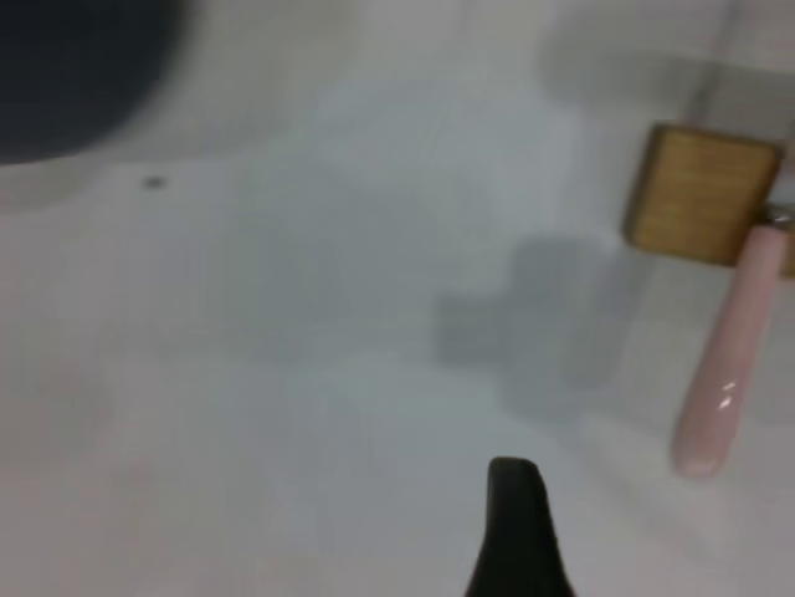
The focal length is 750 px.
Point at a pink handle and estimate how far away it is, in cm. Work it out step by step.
Position in the image: (711, 416)
Edges: (692, 477), (769, 227)
Size in the image = √((769 − 692)² + (477 − 227)²) = 262 px
Actual size ≈ 6.6 cm
Depth = focal length × actual size ÷ size in the image = 750 × 6.6 ÷ 262 = 18.9 cm
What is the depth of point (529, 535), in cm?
9.9
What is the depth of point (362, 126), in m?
0.240
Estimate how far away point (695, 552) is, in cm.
24.7
